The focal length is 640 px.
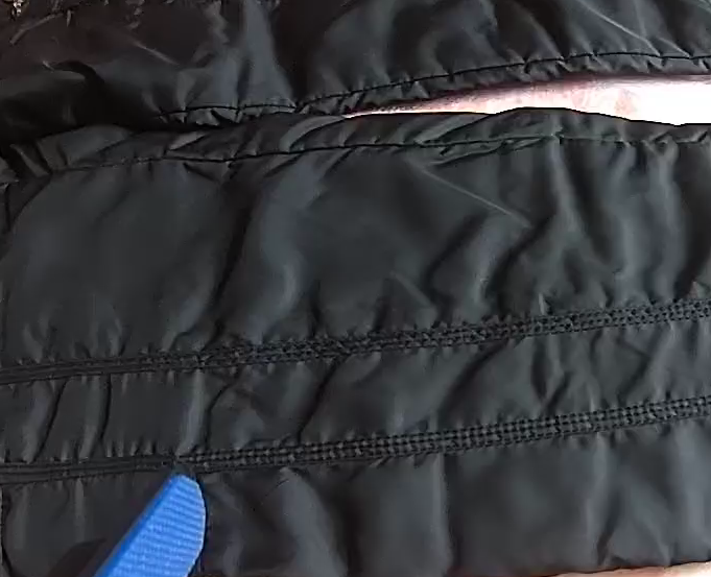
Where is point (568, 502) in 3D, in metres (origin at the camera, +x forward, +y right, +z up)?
(0.184, 0.065, -0.067)

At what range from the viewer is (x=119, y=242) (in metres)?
0.247

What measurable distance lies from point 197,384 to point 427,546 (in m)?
0.094

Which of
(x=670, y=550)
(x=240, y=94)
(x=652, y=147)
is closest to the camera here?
(x=670, y=550)

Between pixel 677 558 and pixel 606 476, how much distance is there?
1.49 inches

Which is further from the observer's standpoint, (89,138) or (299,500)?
(89,138)

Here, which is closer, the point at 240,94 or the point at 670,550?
the point at 670,550

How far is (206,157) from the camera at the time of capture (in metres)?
0.261

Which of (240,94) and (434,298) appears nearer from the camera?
(434,298)

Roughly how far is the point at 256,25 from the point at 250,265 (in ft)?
0.446

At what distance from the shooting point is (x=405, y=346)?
210 mm

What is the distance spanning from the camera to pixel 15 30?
343 millimetres

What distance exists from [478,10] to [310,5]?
8.4 cm

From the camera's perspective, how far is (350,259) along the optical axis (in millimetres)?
227

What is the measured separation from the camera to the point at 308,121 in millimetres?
261

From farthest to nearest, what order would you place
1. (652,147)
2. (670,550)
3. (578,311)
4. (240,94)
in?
(240,94) > (652,147) > (578,311) > (670,550)

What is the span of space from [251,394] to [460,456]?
7.2 cm

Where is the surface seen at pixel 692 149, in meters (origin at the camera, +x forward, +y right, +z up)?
(0.233, 0.137, 0.059)

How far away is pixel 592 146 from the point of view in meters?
0.235

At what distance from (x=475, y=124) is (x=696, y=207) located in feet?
0.309

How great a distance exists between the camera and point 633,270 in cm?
21.2

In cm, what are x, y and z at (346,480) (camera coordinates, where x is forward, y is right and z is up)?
(19.5, -0.4, -6.0)

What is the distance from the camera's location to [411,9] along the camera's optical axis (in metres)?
0.291
